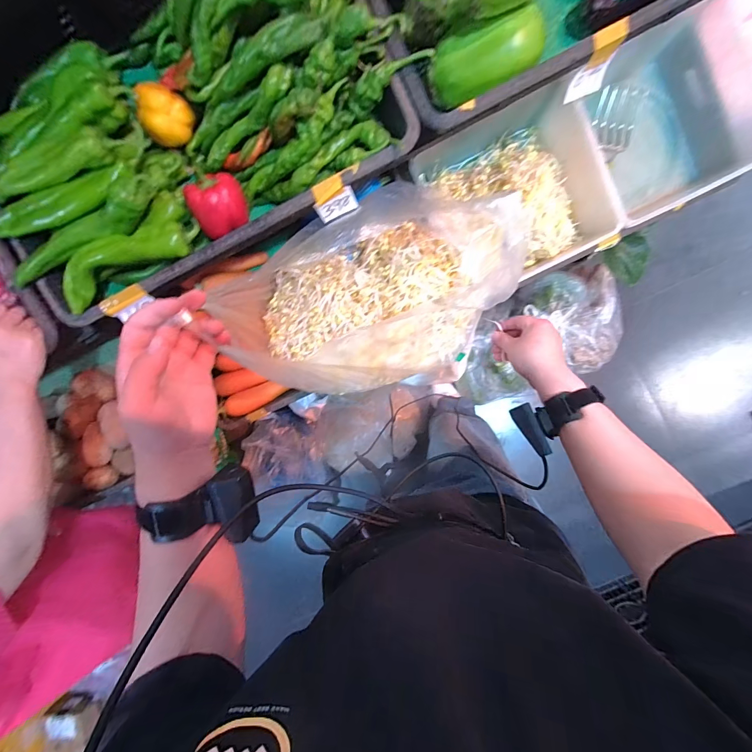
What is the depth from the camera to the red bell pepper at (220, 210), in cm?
47.2
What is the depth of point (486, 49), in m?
0.417
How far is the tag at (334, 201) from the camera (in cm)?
48.8
